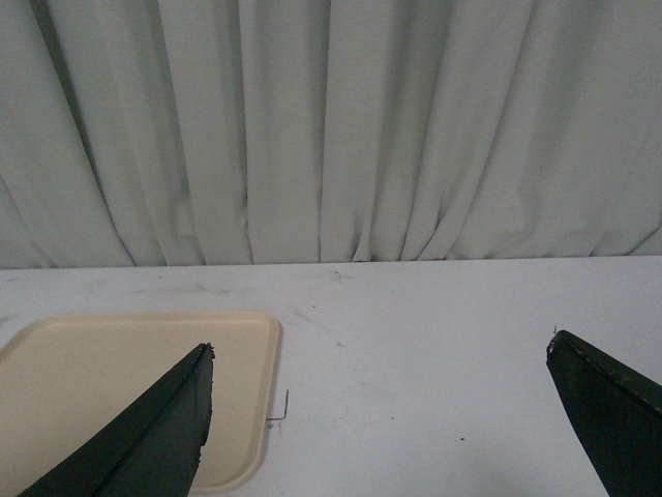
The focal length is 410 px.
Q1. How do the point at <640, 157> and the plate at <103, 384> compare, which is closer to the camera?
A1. plate at <103, 384>

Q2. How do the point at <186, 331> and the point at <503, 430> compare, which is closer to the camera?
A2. point at <503, 430>

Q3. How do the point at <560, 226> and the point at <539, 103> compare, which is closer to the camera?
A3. point at <539, 103>

